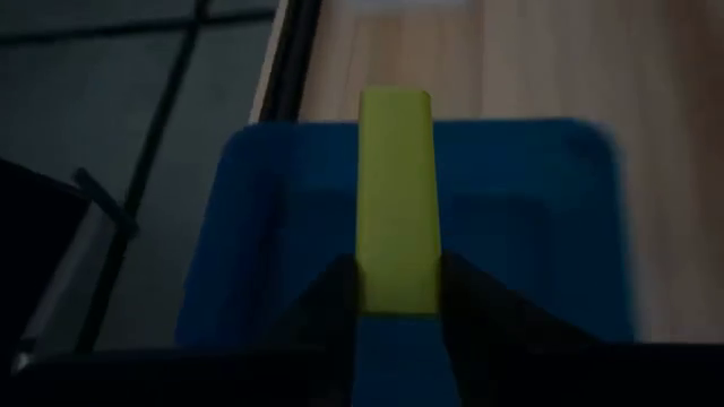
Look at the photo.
How wide is the lime block at x=395, y=193 where the fingers would close on it, in centimetres? Tell me briefly. Answer: Somewhere near 2.3 cm.
Along the viewing direction, how far away is the lime block at x=395, y=193, in centimetres? Tell me briefly. Answer: Around 10.5 cm.
